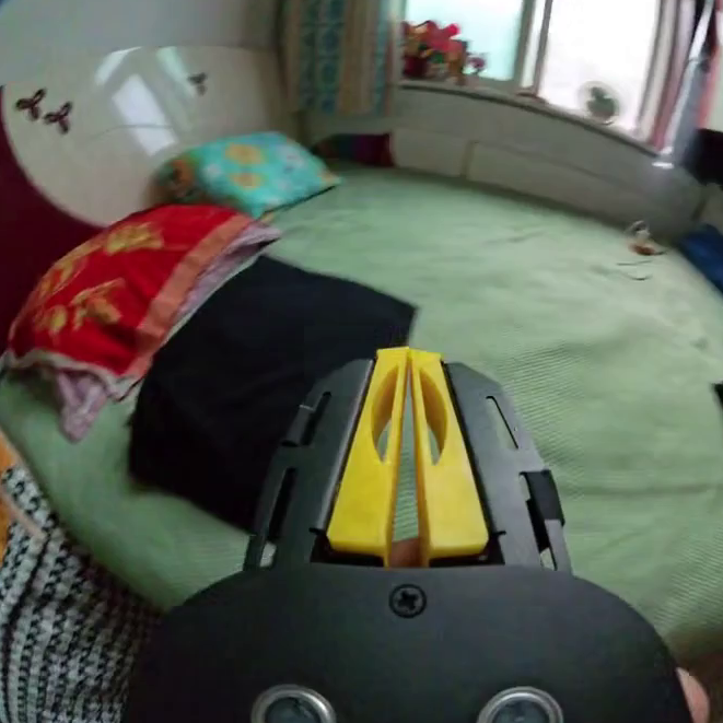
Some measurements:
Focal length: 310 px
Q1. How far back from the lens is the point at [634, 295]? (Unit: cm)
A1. Along the camera's viewing axis, the point at [634, 295] is 64.2 cm out.

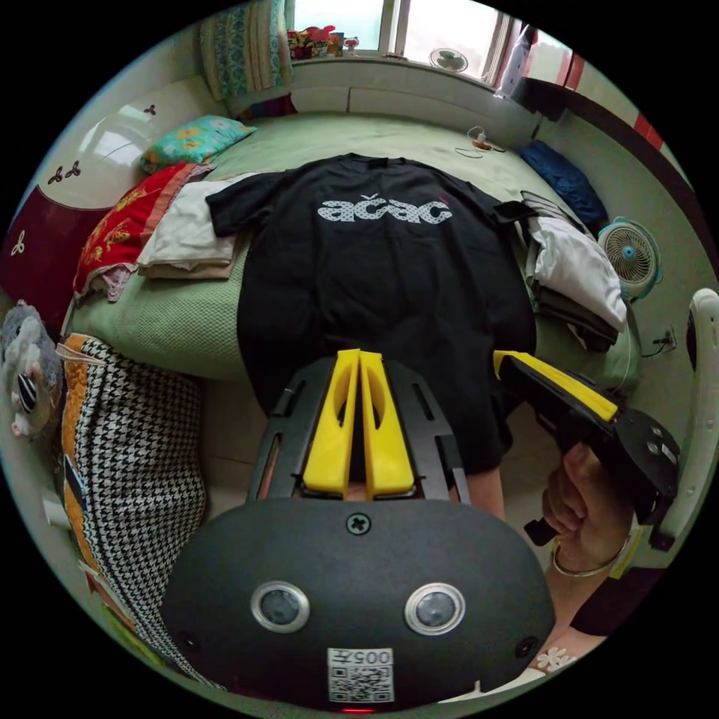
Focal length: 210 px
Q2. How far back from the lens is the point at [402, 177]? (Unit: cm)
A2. Along the camera's viewing axis, the point at [402, 177] is 45.0 cm out.

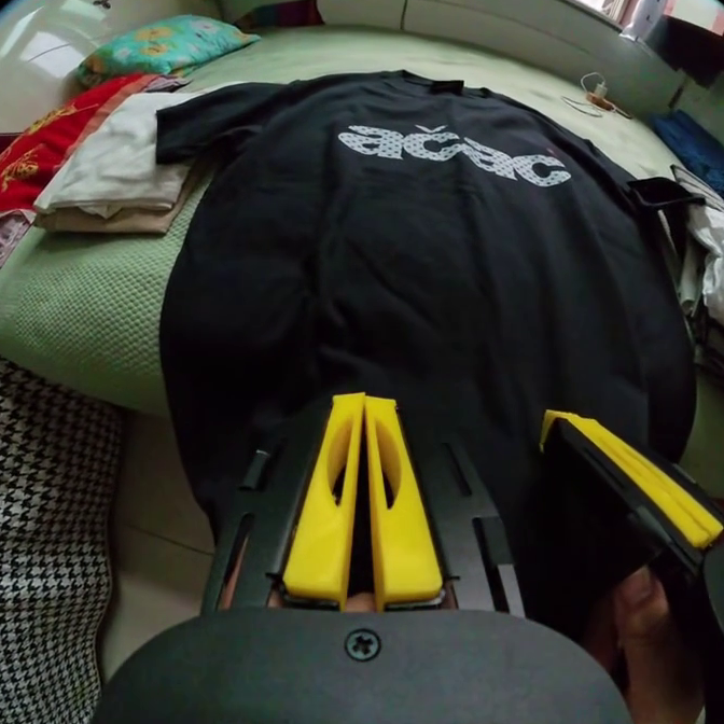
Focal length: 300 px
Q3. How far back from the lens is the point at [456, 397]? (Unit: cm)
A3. Along the camera's viewing axis, the point at [456, 397] is 22.2 cm out.

